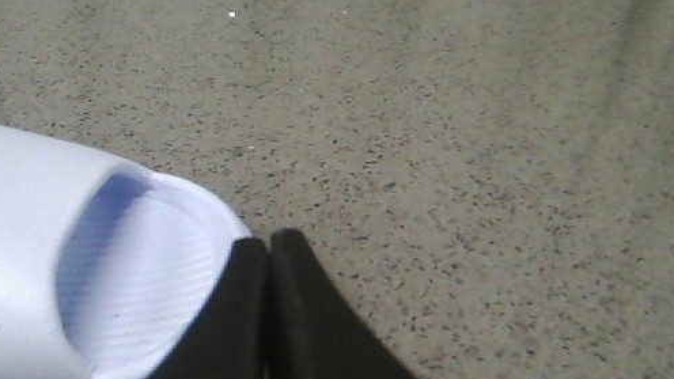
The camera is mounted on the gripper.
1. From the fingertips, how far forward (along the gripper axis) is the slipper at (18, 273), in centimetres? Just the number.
3.7
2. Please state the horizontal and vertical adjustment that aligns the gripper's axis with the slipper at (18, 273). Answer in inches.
left 2.4 and down 0.9
